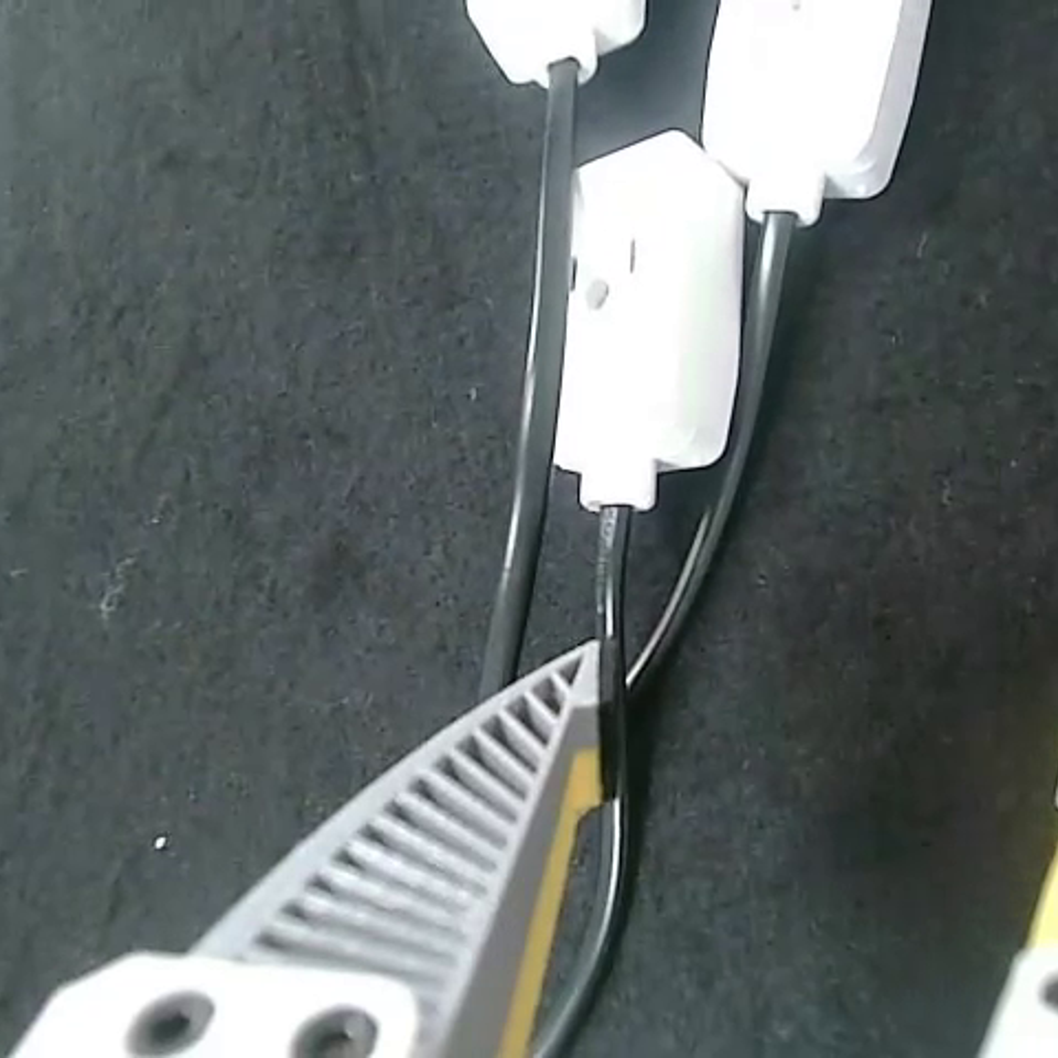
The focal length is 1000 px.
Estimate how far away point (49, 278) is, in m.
0.239
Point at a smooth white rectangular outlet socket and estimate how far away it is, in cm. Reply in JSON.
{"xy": [655, 287], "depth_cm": 15.2}
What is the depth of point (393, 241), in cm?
20.2
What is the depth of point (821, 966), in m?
0.143
